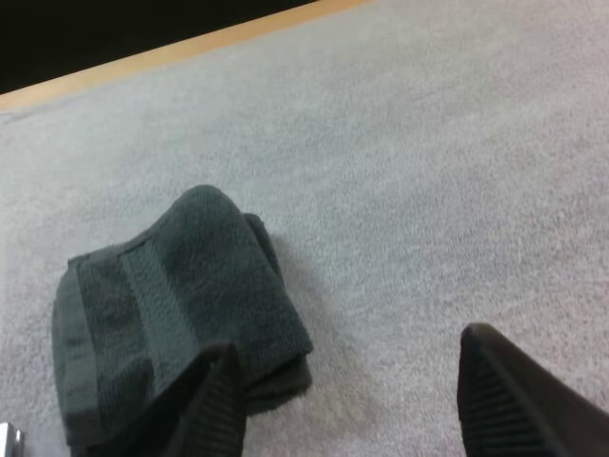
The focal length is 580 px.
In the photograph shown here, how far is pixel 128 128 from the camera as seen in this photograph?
50.3 centimetres

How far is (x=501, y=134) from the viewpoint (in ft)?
1.386

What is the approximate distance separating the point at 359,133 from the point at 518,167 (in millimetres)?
121

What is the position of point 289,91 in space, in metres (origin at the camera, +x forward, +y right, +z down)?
(0.504, -0.024, -0.128)

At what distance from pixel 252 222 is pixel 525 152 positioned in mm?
196

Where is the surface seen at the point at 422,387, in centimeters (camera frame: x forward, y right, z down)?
(30.0, 5.4, 7.6)

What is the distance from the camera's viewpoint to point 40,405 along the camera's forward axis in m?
0.328

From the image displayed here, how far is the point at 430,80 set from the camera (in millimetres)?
482

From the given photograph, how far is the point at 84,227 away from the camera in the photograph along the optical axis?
0.425m

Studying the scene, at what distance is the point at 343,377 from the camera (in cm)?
31.0

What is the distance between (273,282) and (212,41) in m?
0.356

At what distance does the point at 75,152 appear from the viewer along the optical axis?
1.606ft

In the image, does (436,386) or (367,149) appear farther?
(367,149)

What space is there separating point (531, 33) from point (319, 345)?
0.350 m

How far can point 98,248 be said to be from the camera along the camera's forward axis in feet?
1.336

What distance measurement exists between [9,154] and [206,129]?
0.174 metres

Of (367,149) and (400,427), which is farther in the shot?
(367,149)

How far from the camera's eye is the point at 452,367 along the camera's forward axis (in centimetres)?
30.5

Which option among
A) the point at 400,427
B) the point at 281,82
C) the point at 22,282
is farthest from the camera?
the point at 281,82

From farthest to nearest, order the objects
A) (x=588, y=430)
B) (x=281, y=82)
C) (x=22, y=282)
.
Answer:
(x=281, y=82) → (x=22, y=282) → (x=588, y=430)

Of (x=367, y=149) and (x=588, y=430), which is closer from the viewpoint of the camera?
(x=588, y=430)

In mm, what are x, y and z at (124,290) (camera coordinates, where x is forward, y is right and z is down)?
(341, -113, 30)

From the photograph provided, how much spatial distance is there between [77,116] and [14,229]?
139mm
